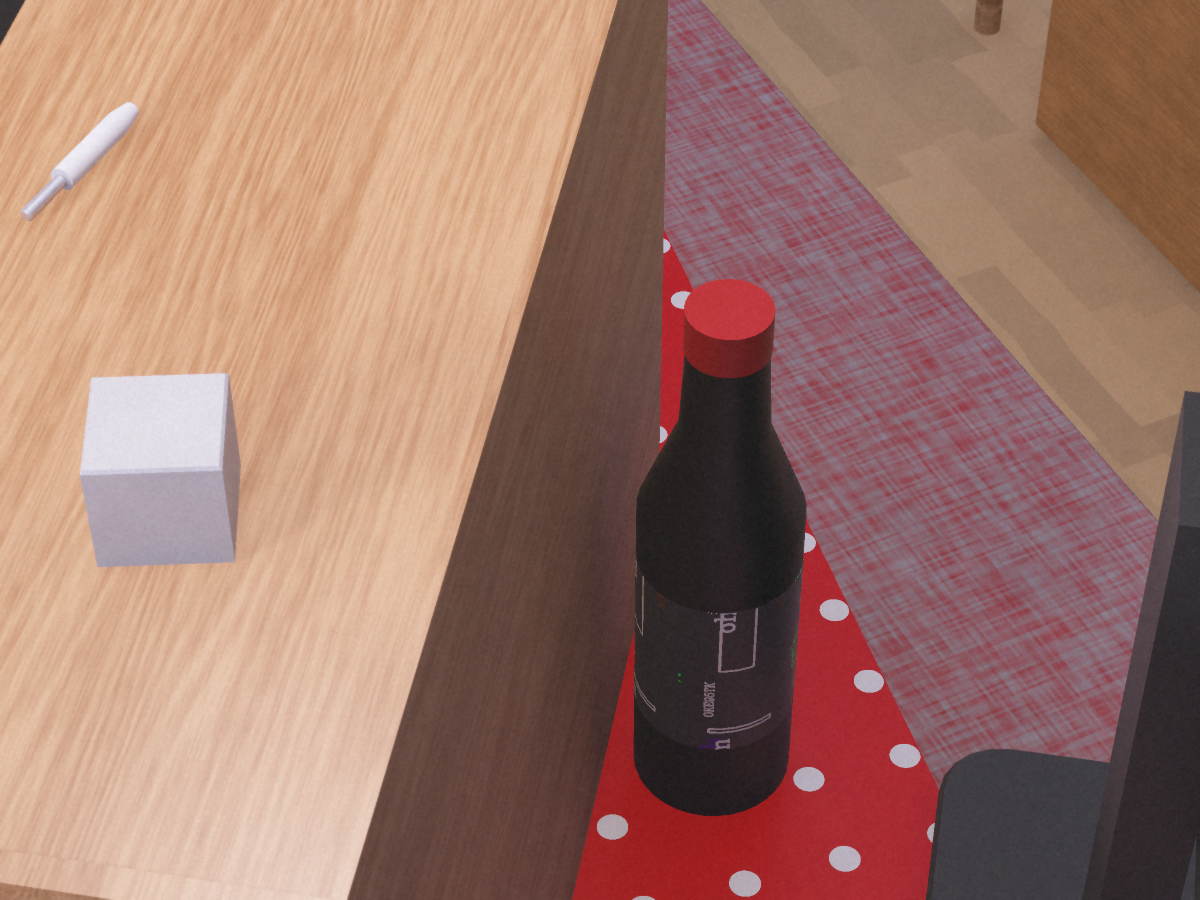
Do you think the plug at (83,157) or the block at (161,470) is closer to the camera?
A) the block B) the plug
A)
Find the depth of the bottle at (718,571).
A) 31.3 cm B) 96.1 cm C) 54.8 cm
B)
how far is the plug at (83,157) from the bottle at (718,571) in real life
A) 42.3 cm B) 12.6 cm C) 28.3 cm D) 18.9 cm
C)
How far off is the point at (1059,756) from whoever took this picture?
A) 106.5 cm B) 60.1 cm
A)
Depth-wise, which is further back, the point at (381,166) or the point at (664,428)?
A) the point at (381,166) B) the point at (664,428)
B)
Checking: how far is the point at (395,735) from my camera right now?
A) 64.9 cm B) 101.2 cm
A)
How far is the point at (738,405) from me, looking through this camera?
A) 42.1 cm B) 19.2 cm C) 92.6 cm D) 8.7 cm
C)
